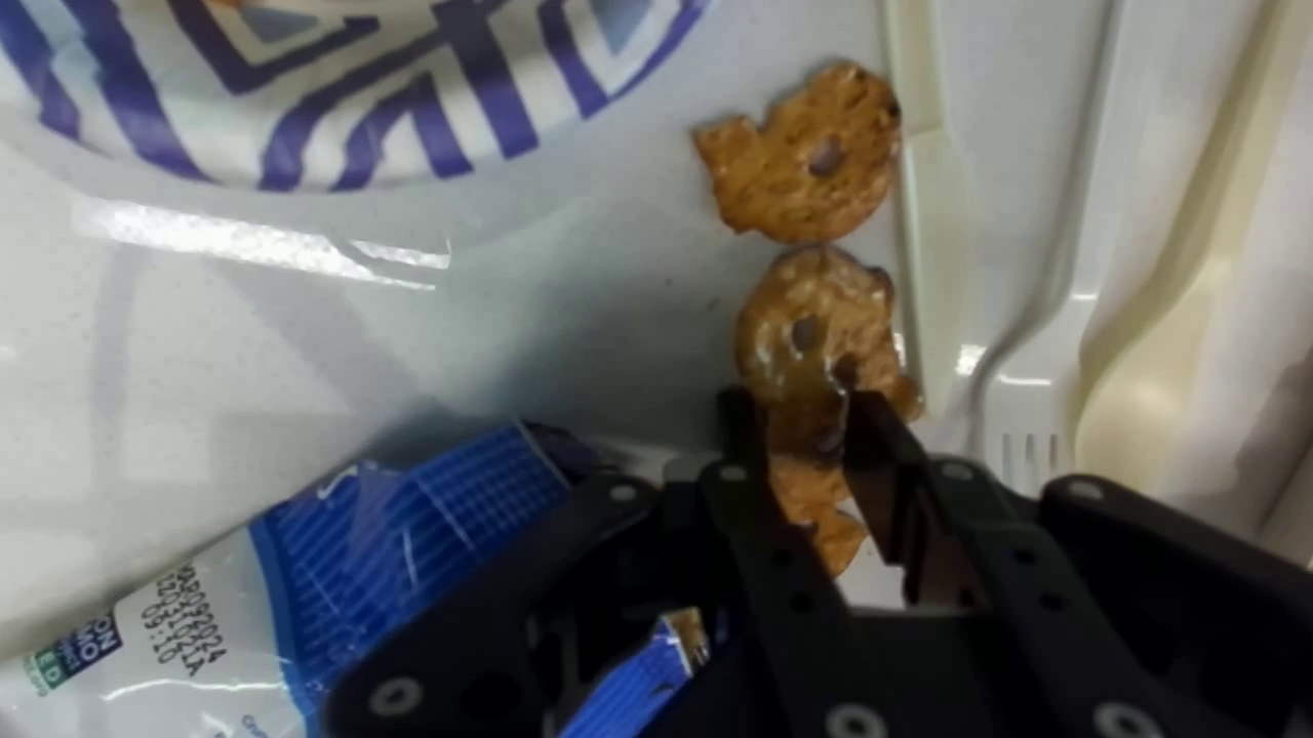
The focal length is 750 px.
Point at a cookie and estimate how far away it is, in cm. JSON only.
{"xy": [804, 170], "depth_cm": 15.6}
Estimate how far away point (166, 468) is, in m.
0.158
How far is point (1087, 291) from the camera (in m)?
0.176
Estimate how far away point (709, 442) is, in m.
0.178
